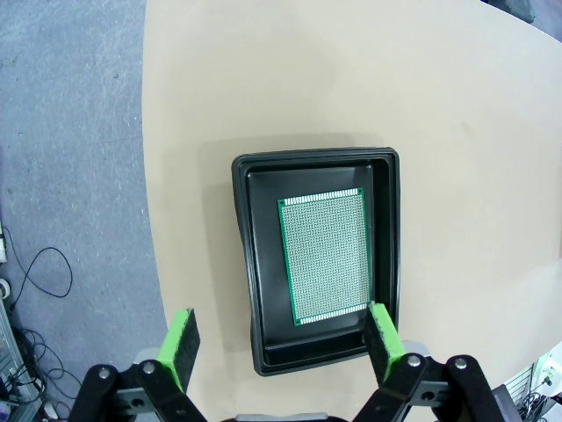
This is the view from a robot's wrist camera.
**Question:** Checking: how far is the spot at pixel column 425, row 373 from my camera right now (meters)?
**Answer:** Depth: 0.09 meters.

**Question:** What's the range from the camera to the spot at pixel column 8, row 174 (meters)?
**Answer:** Depth: 0.92 meters.

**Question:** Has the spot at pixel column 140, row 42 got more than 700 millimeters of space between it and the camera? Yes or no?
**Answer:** Yes

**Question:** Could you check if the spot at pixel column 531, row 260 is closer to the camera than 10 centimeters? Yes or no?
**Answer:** No

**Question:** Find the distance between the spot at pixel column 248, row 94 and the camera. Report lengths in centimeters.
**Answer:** Around 25 centimeters.

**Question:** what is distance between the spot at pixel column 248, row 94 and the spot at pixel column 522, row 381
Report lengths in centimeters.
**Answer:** ~99 centimeters

